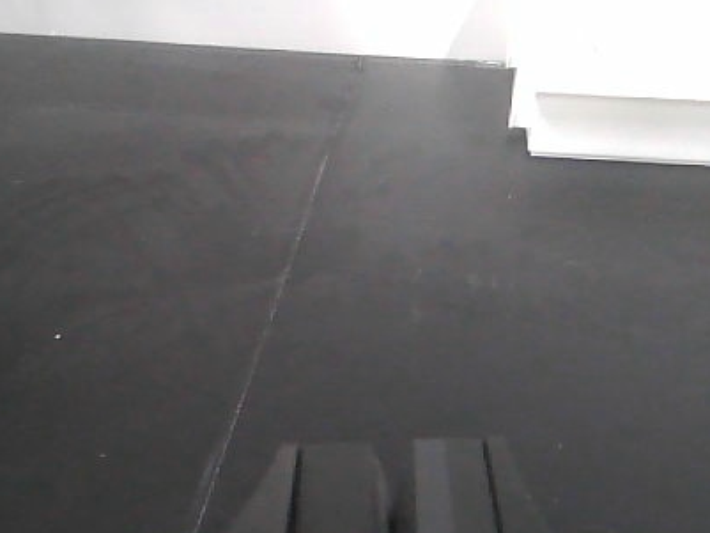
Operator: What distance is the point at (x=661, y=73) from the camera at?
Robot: 542 mm
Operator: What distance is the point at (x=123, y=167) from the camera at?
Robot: 563 mm
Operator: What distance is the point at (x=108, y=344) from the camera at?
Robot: 402 mm
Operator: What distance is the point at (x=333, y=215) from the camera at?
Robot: 513 mm
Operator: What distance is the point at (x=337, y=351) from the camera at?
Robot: 399 mm
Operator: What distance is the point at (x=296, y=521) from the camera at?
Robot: 94 mm
